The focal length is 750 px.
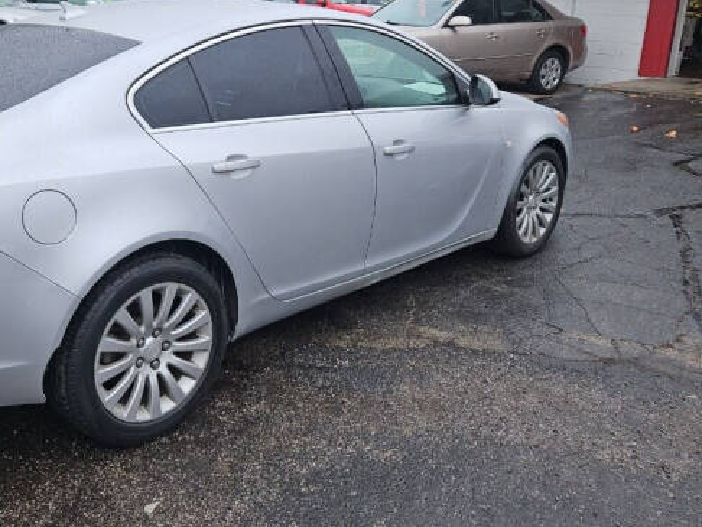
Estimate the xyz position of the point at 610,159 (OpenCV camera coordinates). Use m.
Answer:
(2.56, -1.05, 7.64)

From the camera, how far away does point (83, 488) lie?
254cm

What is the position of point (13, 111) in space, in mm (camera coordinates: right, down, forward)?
(-1141, -511, 2423)

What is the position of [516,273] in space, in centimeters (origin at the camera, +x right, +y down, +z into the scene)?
(97, 5, 457)

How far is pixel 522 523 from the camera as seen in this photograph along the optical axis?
2530mm

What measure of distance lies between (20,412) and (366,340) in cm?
157

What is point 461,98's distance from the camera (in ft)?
13.4

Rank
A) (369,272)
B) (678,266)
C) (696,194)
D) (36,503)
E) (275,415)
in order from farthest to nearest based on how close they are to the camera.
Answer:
(696,194), (678,266), (369,272), (275,415), (36,503)

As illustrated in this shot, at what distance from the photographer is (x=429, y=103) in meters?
3.89

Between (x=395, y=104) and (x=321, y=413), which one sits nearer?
(x=321, y=413)

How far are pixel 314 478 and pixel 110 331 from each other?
87cm

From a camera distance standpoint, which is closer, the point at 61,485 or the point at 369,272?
the point at 61,485

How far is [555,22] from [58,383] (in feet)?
35.2

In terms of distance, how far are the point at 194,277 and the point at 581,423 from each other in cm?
162

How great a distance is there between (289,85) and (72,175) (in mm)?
1158

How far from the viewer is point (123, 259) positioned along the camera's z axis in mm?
2507

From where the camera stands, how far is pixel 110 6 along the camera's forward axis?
137 inches

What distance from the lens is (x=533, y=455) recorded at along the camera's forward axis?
9.42ft

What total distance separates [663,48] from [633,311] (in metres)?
10.1

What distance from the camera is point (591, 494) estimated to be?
8.83 feet

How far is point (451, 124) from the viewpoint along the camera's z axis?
3.93 m

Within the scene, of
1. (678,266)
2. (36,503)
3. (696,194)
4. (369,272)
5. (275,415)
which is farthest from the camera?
(696,194)

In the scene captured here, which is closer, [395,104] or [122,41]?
[122,41]
